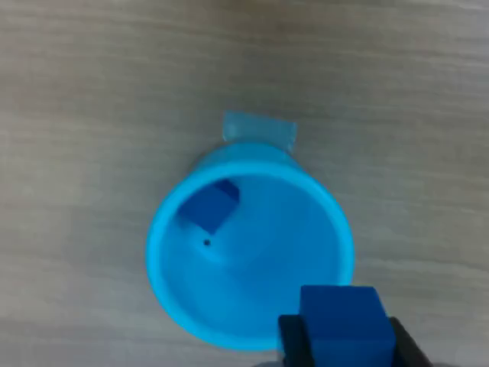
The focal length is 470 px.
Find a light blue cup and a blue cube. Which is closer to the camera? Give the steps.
Light blue cup: at (226, 290), depth ≈ 27.5 cm
Blue cube: at (350, 332), depth ≈ 13.4 cm
Compare the depths: 13.4 < 27.5
Closer to the camera: blue cube
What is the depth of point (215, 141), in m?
0.282
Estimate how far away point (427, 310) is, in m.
0.321
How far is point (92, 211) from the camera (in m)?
0.296
